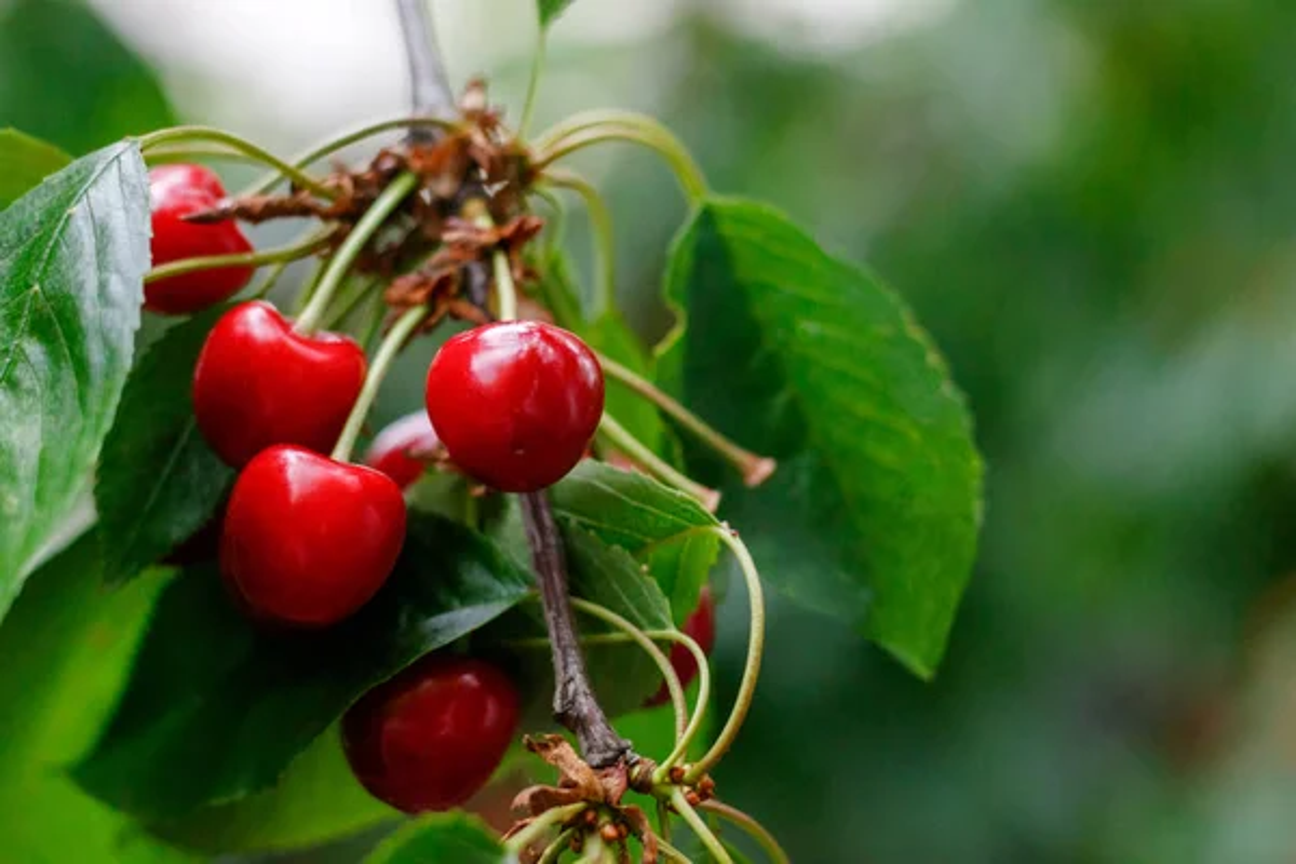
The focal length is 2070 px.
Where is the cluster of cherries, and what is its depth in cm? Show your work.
Pixel: (359, 508)
Opposite edges: (191, 165), (502, 754)
Size in the image = √((502 - 191)² + (754 - 165)²) = 666 px
Real size ≈ 8.0 cm
Depth = focal length · real size / size in the image = 2070 · 8.0 / 666 = 24.9 cm
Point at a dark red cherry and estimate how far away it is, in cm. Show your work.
Pixel: (309, 536)
Opposite edges: (223, 575), (400, 495)
Size in the image = √((400 - 223)² + (575 - 495)²) = 194 px
Real size ≈ 2.3 cm
Depth = focal length · real size / size in the image = 2070 · 2.3 / 194 = 24.5 cm
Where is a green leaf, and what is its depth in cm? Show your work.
Pixel: (832, 424)
Opposite edges: (716, 199), (940, 653)
Size in the image = √((940 - 716)² + (653 - 199)²) = 506 px
Real size ≈ 7.6 cm
Depth = focal length · real size / size in the image = 2070 · 7.6 / 506 = 31.1 cm
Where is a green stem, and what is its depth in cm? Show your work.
Pixel: (748, 666)
Opposite edges: (696, 780), (741, 541)
Size in the image = √((741 - 696)² + (780 - 541)²) = 243 px
Real size ≈ 2.6 cm
Depth = focal length · real size / size in the image = 2070 · 2.6 / 243 = 22.1 cm
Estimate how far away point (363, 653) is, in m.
0.25
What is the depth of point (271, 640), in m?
0.27
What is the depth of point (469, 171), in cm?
29.0
